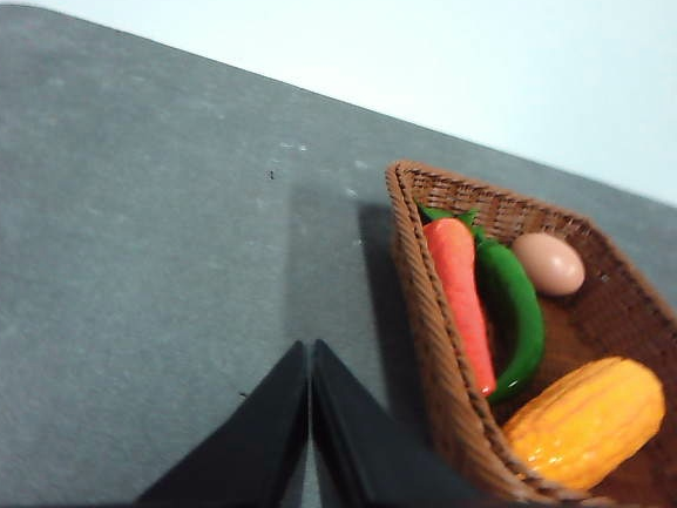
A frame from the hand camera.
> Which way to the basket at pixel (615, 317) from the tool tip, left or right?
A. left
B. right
B.
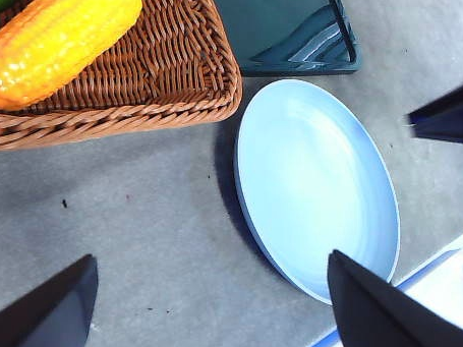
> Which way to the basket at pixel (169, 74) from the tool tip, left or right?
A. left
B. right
A.
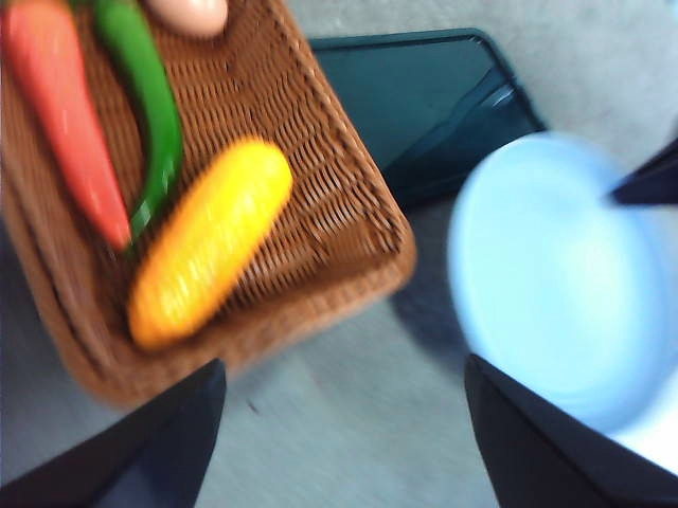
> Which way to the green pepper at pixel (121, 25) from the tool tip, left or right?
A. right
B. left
B.
